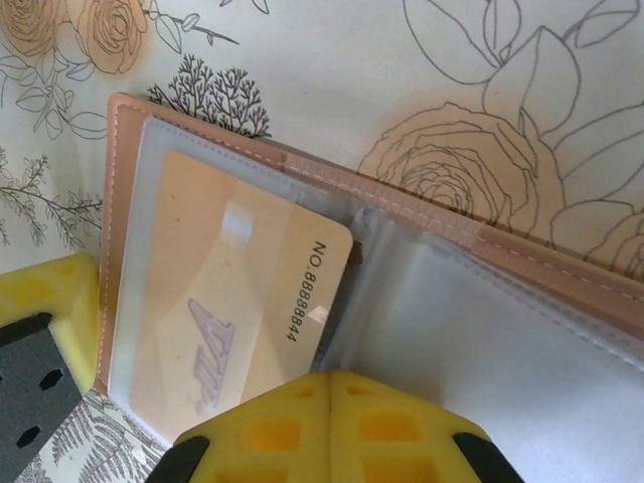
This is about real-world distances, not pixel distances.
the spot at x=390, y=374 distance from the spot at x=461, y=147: 5.2 cm
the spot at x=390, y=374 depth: 9.0 cm
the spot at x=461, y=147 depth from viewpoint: 7.7 cm
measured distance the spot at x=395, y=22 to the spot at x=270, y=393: 7.9 cm
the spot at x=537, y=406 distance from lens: 7.7 cm
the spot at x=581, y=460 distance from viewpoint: 7.5 cm
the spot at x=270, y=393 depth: 7.9 cm
